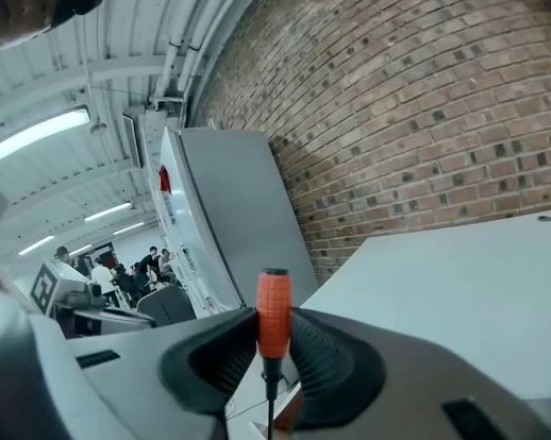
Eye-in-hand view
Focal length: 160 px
Which of these is closer to the viewer: the surface at (377, 92) or the screwdriver @ (273, 312)?
The screwdriver @ (273, 312)
how far away is the surface at (337, 255) from the screwdriver @ (273, 312)
884 mm
Which has the larger depth value, the surface at (250, 241) or the surface at (337, 255)?
The surface at (337, 255)
